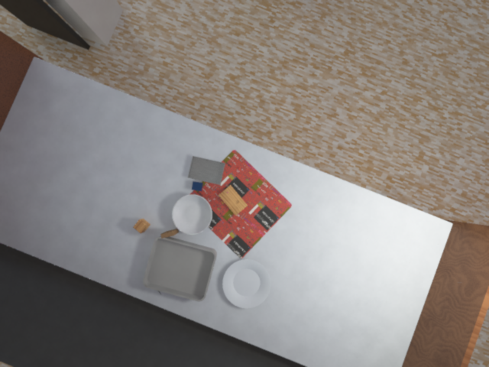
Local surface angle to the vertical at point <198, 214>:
90 deg
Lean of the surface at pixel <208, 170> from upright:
90 deg
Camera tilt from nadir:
2 deg
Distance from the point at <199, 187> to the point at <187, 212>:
10.5 cm
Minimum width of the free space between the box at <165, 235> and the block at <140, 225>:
6.5 cm
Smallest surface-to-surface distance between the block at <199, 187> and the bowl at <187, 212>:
2.0 cm
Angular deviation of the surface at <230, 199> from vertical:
90 deg
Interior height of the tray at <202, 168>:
1.1 cm
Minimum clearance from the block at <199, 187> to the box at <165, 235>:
15.4 cm
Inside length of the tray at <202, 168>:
11.9 cm
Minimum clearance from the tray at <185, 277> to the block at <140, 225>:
5.3 cm
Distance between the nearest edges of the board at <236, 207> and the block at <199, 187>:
6.5 cm
